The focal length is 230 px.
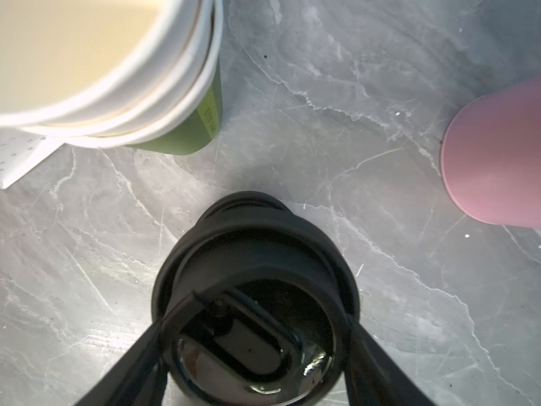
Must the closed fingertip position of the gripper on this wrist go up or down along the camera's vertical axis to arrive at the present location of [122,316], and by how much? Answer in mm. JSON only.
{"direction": "down", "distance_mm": 41}

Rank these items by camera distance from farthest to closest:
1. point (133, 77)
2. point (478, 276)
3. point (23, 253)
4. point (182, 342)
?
point (478, 276) → point (23, 253) → point (182, 342) → point (133, 77)

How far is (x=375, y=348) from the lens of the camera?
0.076 meters

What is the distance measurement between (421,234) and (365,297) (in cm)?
7.2

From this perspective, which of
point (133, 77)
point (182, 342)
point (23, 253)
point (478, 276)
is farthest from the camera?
point (478, 276)

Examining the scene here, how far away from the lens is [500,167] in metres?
0.163

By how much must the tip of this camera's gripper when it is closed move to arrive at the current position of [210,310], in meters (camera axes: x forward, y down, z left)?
(-0.016, -0.013, 0.016)

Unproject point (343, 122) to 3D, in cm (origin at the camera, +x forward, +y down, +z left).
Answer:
(19.8, -6.5, -6.2)

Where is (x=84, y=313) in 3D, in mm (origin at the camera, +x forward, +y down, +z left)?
(184, 87, 158)

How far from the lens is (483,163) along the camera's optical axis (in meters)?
0.174

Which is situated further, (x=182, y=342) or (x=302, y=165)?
(x=302, y=165)

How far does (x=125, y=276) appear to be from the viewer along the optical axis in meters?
0.186

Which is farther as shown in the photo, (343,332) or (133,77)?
(343,332)

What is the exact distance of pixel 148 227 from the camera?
18.6cm

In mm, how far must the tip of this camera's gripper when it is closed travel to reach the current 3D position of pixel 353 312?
41

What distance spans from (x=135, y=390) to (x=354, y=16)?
0.861ft

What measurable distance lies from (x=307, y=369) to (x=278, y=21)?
22.7cm

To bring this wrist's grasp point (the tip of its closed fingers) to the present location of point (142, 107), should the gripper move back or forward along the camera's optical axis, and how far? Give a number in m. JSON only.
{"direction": "back", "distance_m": 0.033}

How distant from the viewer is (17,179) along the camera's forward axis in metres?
0.173

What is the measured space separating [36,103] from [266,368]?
102mm

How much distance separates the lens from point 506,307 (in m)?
0.219

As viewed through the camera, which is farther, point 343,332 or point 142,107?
point 343,332

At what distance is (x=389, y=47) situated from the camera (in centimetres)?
20.0

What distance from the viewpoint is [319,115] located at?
196 mm

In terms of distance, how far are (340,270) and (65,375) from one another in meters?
0.249

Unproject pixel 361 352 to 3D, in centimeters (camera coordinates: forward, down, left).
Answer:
(7.6, 4.4, -2.9)

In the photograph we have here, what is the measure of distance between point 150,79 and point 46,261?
0.214 meters
